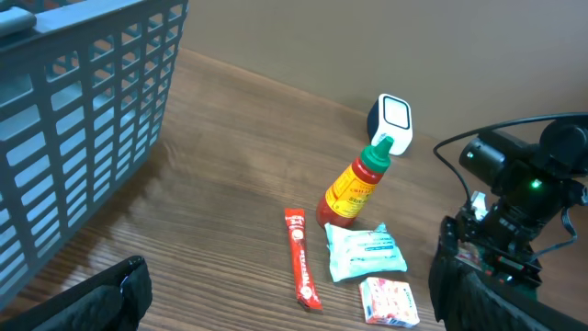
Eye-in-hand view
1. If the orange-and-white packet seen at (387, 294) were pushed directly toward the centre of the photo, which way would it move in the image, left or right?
left
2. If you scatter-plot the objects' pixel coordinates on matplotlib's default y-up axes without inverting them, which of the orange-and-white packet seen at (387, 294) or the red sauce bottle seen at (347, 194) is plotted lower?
the red sauce bottle
